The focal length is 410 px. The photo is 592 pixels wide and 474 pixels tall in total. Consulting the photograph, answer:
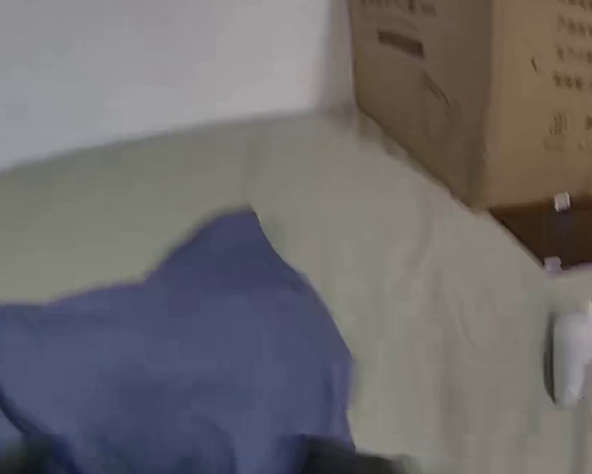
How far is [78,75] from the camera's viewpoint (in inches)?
36.41

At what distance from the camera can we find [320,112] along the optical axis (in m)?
1.101

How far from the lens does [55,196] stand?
2.596ft

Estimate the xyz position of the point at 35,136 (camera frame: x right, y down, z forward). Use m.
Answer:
(-0.703, -0.298, 0.970)

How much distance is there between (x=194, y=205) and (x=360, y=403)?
45.7cm

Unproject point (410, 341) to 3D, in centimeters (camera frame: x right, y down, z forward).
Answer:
(12.8, 10.8, 43.6)

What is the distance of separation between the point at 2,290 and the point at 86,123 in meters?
0.627

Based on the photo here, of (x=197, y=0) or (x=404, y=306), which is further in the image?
(x=197, y=0)

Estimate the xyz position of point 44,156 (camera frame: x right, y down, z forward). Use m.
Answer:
(-0.695, -0.245, 1.005)

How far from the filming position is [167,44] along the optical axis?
3.129 feet

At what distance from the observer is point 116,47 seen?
91.9 centimetres

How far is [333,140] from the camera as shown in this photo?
918 millimetres

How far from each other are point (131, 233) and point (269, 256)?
10.07 inches

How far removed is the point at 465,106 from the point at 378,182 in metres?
0.203

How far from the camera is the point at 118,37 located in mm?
909

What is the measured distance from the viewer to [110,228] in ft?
2.158

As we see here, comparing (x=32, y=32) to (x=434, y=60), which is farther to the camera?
(x=32, y=32)

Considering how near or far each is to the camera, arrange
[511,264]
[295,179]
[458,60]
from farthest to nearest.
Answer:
[295,179] > [458,60] > [511,264]

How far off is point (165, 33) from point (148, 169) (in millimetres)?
381

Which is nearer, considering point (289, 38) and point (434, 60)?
point (434, 60)

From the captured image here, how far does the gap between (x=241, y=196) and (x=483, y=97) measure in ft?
1.409

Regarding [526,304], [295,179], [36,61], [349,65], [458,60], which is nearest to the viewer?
[526,304]

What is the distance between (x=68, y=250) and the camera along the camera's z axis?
606mm
